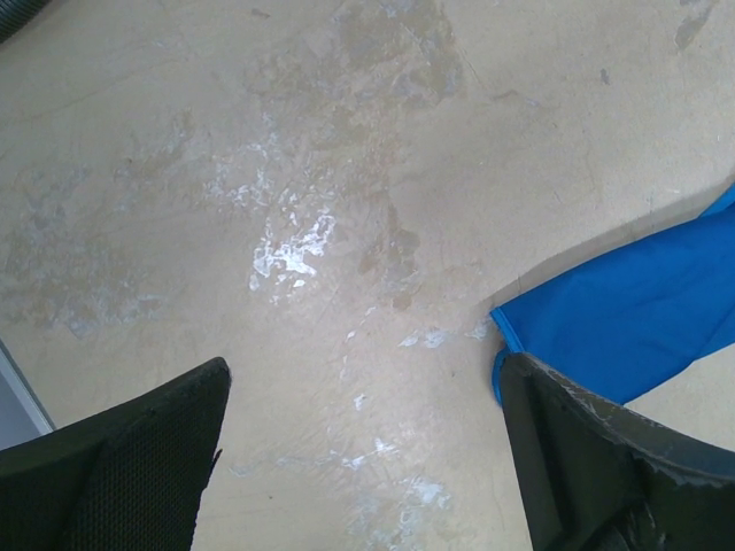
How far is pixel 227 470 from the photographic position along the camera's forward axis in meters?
0.383

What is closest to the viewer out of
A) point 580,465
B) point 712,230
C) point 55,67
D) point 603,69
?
point 580,465

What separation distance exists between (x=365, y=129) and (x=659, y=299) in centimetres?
23.0

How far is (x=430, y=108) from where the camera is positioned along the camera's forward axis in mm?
339

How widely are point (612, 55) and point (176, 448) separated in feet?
1.159

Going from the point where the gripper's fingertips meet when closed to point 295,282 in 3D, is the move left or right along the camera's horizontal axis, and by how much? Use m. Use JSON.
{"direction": "left", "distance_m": 0.053}

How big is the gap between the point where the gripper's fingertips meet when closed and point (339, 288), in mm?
212

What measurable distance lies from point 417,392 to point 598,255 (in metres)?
0.165

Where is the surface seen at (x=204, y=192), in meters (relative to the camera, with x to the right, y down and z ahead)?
(-0.114, -0.059, 0.356)

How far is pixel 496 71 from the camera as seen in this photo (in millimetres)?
333

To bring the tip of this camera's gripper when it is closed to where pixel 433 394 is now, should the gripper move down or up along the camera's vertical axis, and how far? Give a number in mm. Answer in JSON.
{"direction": "down", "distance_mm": 62}

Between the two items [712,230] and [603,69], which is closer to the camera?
[712,230]

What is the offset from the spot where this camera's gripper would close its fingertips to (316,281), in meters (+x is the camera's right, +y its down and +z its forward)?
(-0.038, -0.022, 0.211)

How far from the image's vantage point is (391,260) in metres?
0.354

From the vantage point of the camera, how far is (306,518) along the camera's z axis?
0.384 meters

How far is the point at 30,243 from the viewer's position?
370 millimetres

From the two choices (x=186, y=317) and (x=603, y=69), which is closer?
(x=603, y=69)

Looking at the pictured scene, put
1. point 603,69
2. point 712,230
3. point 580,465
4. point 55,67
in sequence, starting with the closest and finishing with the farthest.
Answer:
point 580,465 → point 712,230 → point 603,69 → point 55,67

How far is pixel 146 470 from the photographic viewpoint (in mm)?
103

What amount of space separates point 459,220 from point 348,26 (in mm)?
152

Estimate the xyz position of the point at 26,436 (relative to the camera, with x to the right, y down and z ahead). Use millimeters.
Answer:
(-260, 124, 390)

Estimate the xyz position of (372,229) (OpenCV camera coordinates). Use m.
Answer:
(0.004, -0.033, 0.352)

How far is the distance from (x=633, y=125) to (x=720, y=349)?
177mm

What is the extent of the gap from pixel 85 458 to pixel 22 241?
1.163ft

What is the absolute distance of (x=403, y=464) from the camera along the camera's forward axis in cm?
37.3

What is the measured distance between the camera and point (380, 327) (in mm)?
361

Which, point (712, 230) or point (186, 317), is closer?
point (712, 230)
